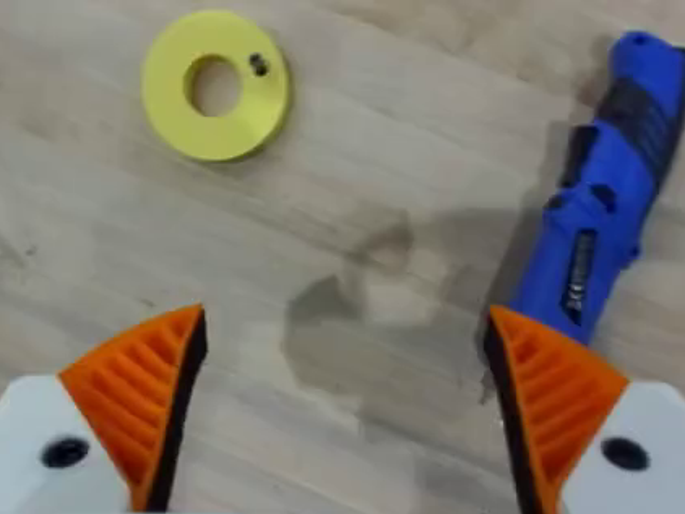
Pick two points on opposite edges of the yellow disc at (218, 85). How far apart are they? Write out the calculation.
Real size ≈ 8.9 cm
Edges: (143, 85), (289, 85)
Apparent size = 289 − 143 = 146 px
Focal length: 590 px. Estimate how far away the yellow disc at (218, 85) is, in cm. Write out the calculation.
Distance from the camera = focal length × real size / apparent size = 590 × 8.9 / 146 = 36.0 cm
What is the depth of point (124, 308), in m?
0.386
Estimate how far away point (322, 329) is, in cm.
37.3
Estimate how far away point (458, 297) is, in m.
0.363
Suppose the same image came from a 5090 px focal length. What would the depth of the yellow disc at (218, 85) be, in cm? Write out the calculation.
Distance from the camera = focal length × real size / apparent size = 5090 × 8.9 / 146 = 310.3 cm
